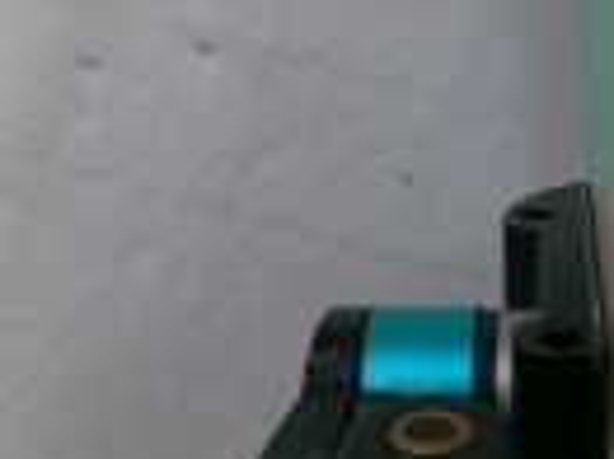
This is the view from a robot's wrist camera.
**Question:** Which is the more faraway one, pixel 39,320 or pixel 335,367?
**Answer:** pixel 39,320

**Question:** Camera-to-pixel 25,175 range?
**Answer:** 0.137 m

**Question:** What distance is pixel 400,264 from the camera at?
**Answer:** 0.126 m

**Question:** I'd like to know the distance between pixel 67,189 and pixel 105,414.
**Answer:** 0.028 m

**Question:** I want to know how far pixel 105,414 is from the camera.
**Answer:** 0.134 m

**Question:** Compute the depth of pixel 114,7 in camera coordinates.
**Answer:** 0.135 m

